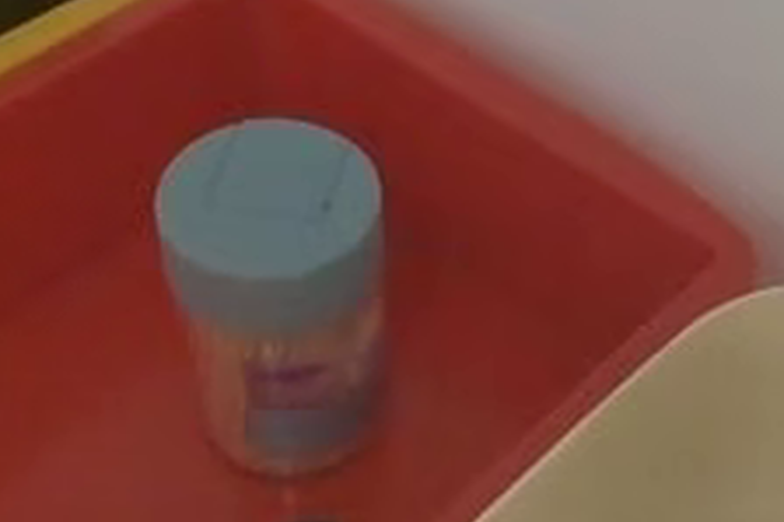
### How far away from the viewer does the grey-lidded jar sit?
A) 0.433 meters B) 0.298 meters
B)

### Is the grey-lidded jar small enough across to fit a 0.019 meters opening?
A) No B) Yes
A)

### Report the longest visible dimension of the grey-lidded jar.
A) 0.087 meters B) 0.054 meters C) 0.142 meters
A)

